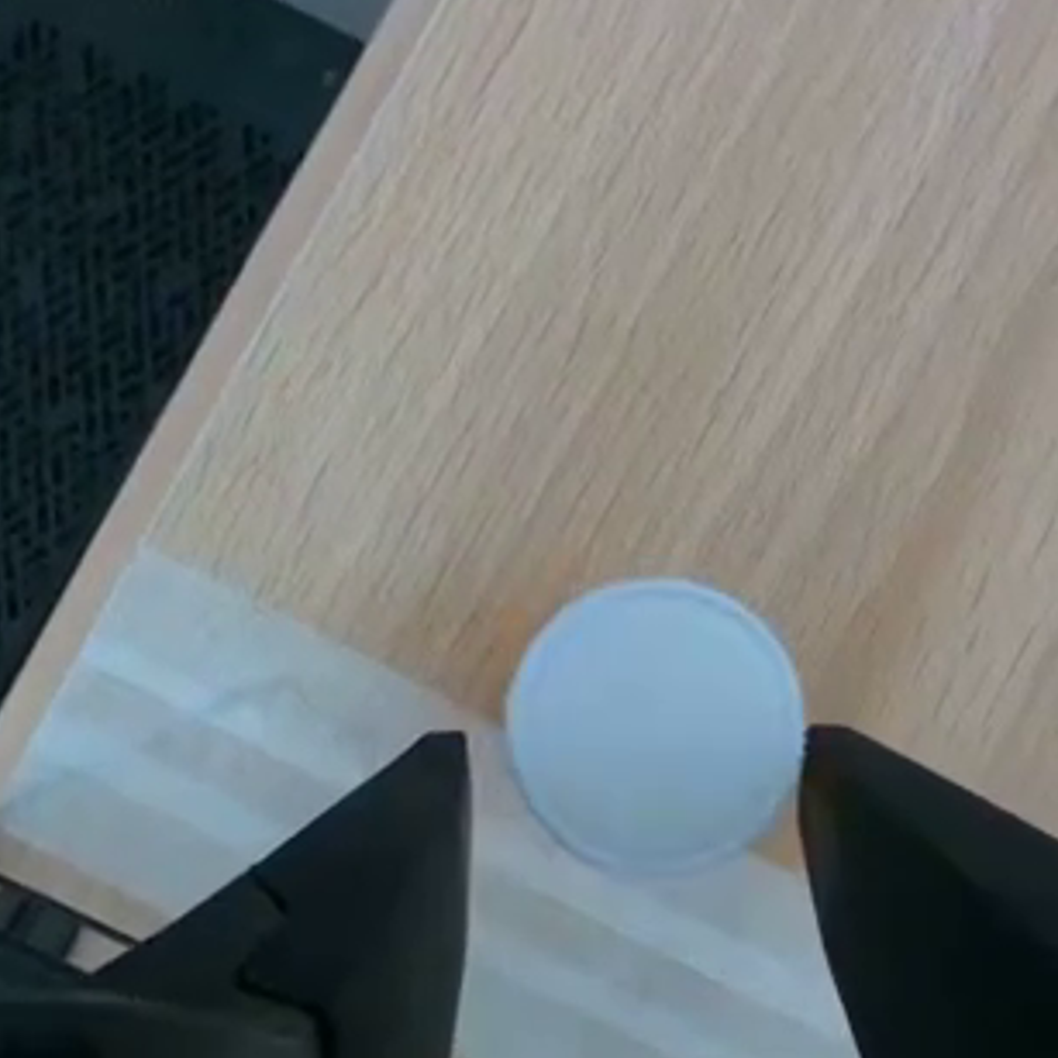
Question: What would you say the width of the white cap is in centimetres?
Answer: roughly 2.5 centimeters

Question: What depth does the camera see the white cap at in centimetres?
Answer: roughly 9.4 centimeters

